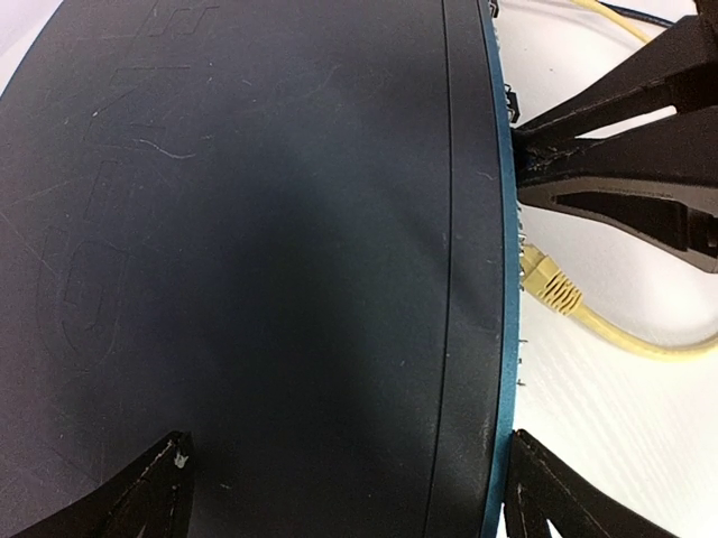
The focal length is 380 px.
Q1. Tell me how far into the scene the yellow plug @ column 549, row 280 sits, measured from the camera.
A. 8.8 cm
B. 12.6 cm
A1. B.

Q2. What's the front-to-back distance from pixel column 567, row 102 to pixel column 353, row 56, relative to the camera?
A. 3.1 cm
B. 1.7 cm
A2. A.

Q3. the depth at pixel column 655, row 164?
A. 11.8 cm
B. 6.4 cm
C. 3.5 cm
A3. B.

Q4. Which is nearest the camera out of pixel column 470, row 130 and pixel column 156, row 515?
A. pixel column 156, row 515
B. pixel column 470, row 130
A4. A.

Q5. Along the viewing direction, how far away is pixel column 567, row 75?
A. 120.5 cm
B. 62.4 cm
C. 16.7 cm
D. 32.3 cm
A5. C.

Q6. need distance the yellow plug @ column 549, row 280 to pixel column 156, row 515
A. 8.4 cm
B. 14.3 cm
C. 5.0 cm
A6. B.

Q7. Quick one: depth of pixel column 445, row 176?
A. 6.6 cm
B. 10.8 cm
A7. B.

